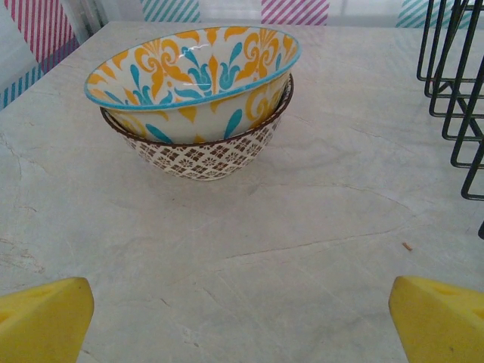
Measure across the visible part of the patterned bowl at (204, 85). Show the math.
Actual size ≈ 9.5 cm
Opposite edges: (94, 101), (289, 72)
Apparent size = √((289 − 94)² + (101 − 72)²) = 197 px
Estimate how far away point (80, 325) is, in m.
0.088
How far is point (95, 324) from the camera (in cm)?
14.8
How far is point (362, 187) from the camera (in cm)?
19.8
